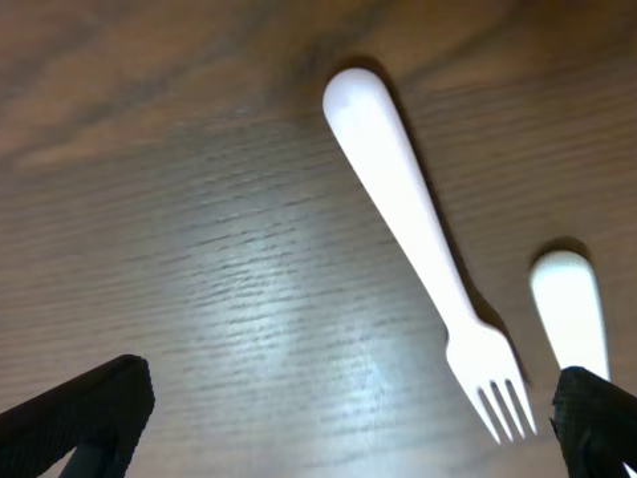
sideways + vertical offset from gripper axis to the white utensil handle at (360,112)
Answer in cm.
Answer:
right: 0.3, up: 4.9
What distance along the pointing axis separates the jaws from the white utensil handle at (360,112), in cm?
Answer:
7.8
